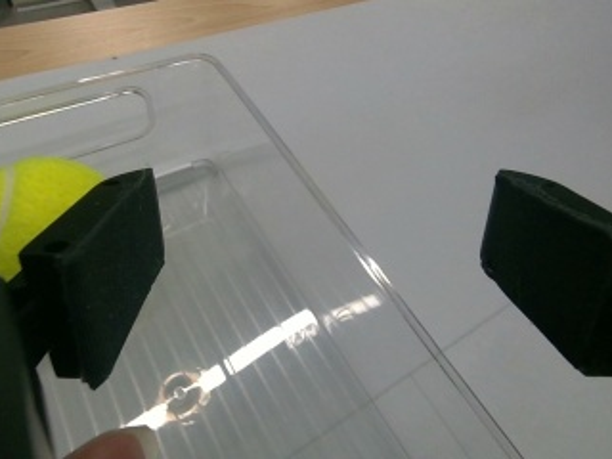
For my depth test, please say which of the spot at (494,134) and the spot at (243,303) is the farther object.
Answer:
the spot at (494,134)
Would you say the spot at (452,322) sits under 9 cm away from the camera?
Answer:
no
Give me the range from the camera to the spot at (435,278).
Answer:
around 24.1 cm
Which one is closer to the lens, the spot at (100,247) or the spot at (220,251), in this image?
Answer:
the spot at (100,247)
If you stretched a string from the spot at (494,134) straight to the spot at (100,247), how long would it be?
Answer:
around 32.0 cm
depth of the spot at (255,301)
Answer:
around 21.7 cm
Calculate the distance from the spot at (435,278) to the spot at (243,303).
Answer:
around 11.1 cm
